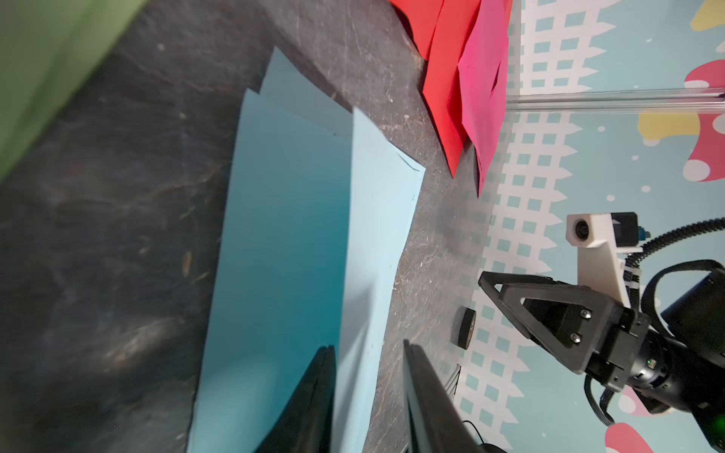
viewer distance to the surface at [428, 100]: 19.3 cm
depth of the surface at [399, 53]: 15.4 cm
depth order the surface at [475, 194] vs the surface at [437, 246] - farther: the surface at [475, 194]
